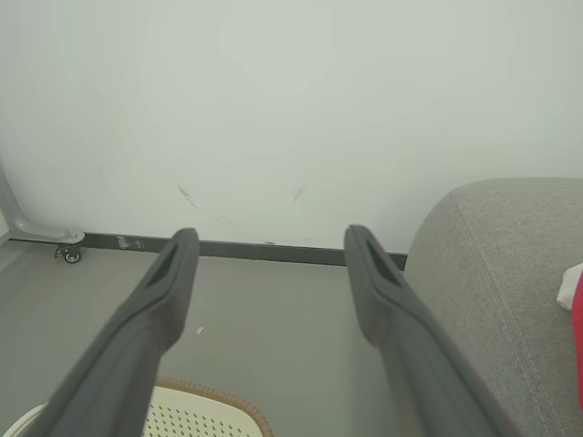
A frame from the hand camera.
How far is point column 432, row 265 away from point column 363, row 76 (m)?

Approx. 0.355 m.

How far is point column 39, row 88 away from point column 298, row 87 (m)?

Approx. 0.543 m.

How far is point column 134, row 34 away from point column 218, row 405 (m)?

Approx. 0.632 m.

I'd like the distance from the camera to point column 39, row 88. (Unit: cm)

Approx. 72.0 cm.

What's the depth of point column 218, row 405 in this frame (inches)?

Approx. 17.4 in.

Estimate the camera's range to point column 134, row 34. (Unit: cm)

Approx. 64.8 cm.

